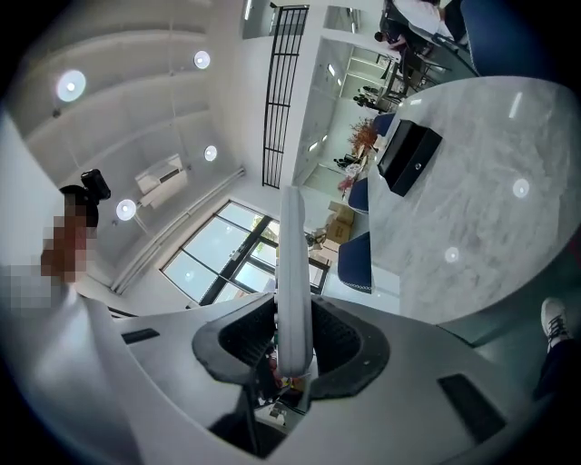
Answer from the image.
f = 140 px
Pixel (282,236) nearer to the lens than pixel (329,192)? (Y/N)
Y
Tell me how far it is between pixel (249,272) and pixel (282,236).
~389 cm
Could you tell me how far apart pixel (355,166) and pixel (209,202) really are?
~476 cm
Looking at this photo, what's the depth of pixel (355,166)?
~272 cm
